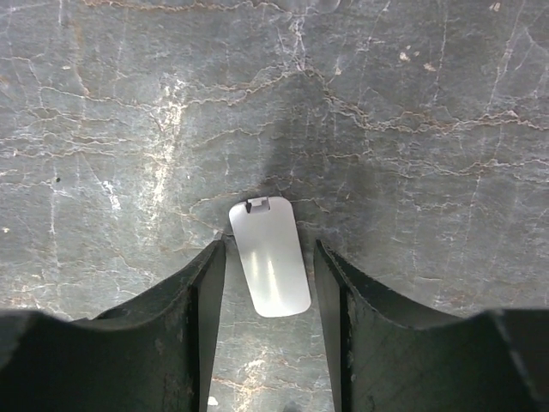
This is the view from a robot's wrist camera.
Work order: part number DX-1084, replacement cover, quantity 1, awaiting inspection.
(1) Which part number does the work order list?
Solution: The work order lists part number DX-1084.
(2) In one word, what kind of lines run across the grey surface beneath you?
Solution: Veins
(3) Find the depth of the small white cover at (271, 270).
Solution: 149 mm
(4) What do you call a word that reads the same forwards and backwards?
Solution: A word that reads the same in both directions is called a palindrome.
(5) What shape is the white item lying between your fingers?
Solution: A rectangle with rounded corners
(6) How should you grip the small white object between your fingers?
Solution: Gently, by its long sides
